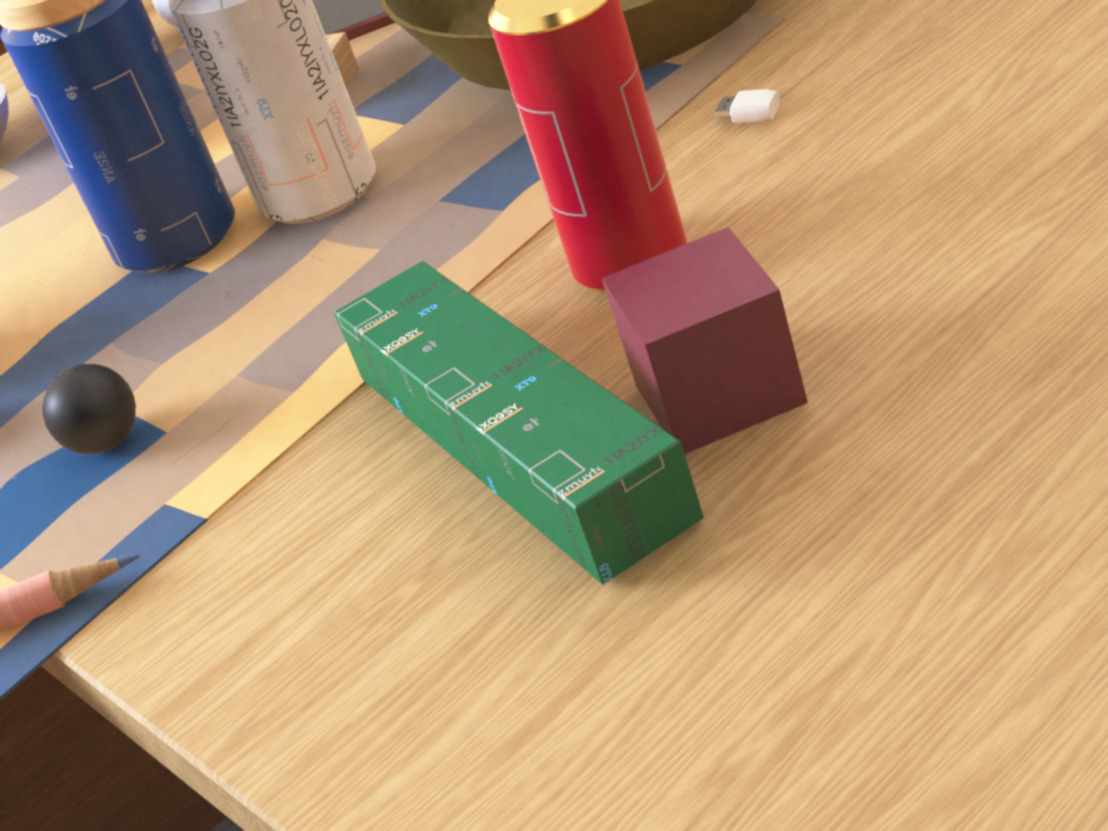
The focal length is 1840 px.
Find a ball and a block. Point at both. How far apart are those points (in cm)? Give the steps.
Ball: at (89, 408), depth ≈ 78.9 cm
Block: at (706, 339), depth ≈ 67.7 cm
Gap across the image ≈ 25.6 cm
Depth gap = 78.9 − 67.7 = 11.2 cm
Straight-line distance = √(gap across the image² + depth gap²) = √(25.6² + 11.2²) = 27.9 cm
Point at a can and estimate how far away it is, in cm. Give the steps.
Position in the image: (589, 132)
Edge pixels: (532, 152), (651, 114)
Span in the image = √((651 − 532)² + (152 − 114)²) = 125 px
Physical span ≈ 5.2 cm
Depth = focal length × physical span / span in the image = 1840 × 5.2 / 125 = 76.5 cm
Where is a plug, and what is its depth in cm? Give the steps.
Position in the image: (749, 106)
Edge pixels: (716, 108), (778, 105)
Span in the image = √((778 − 716)² + (108 − 105)²) = 62 px
Physical span ≈ 3.1 cm
Depth = focal length × physical span / span in the image = 1840 × 3.1 / 62 = 92.0 cm
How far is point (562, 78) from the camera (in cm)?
73.6
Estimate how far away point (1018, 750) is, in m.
0.547
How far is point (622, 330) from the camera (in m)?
0.715
